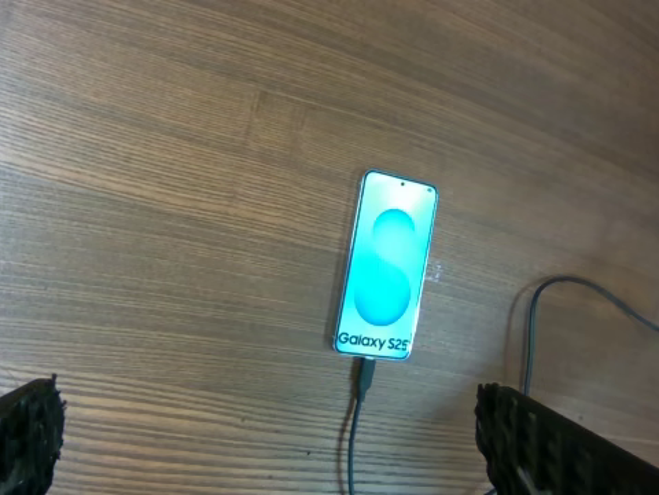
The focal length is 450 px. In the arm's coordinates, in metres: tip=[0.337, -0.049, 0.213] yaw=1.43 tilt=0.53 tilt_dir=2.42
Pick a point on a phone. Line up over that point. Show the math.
Phone: at (379, 307)
Going straight down, the gripper lands at: (176, 289)
Gap right in the image ≈ 0.159 m
Gap up in the image ≈ -0.017 m
Image right, in the arm's axes = (cos(yaw), sin(yaw)) = (cos(1.43), sin(1.43)) = (0.140, 0.990)
Image up, in the arm's axes = (-sin(yaw), cos(yaw)) = (-0.990, 0.140)
Move = gap right * image right + gap up * image up = 0.159 * (0.140, 0.990) + (-0.017) * (-0.990, 0.140) = (0.039, 0.155) m
Goal = tip + move = (0.337, -0.049) + (0.039, 0.155) = (0.376, 0.106) m
Distance to move = sqrt(0.039^2 + 0.155^2) = 0.160 m
Already lined up (within 0.02 m)? 0.160 >= 0.02, so no
